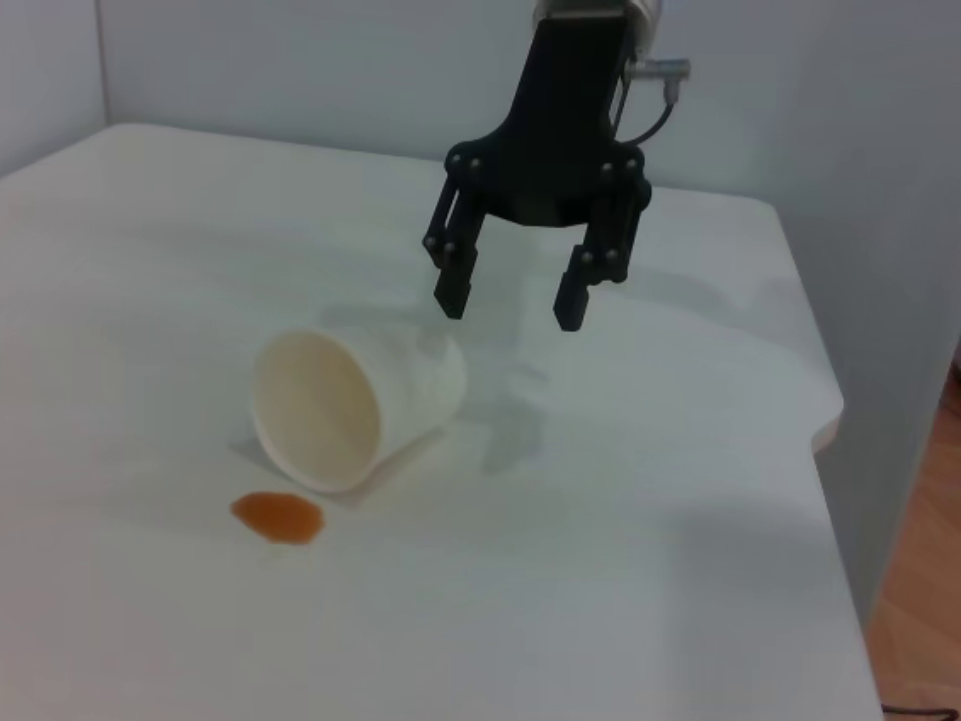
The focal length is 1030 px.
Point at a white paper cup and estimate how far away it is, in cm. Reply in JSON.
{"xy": [352, 405], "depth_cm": 46.1}
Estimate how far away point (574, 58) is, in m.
0.441
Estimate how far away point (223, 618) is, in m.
0.367
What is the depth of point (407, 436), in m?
0.471
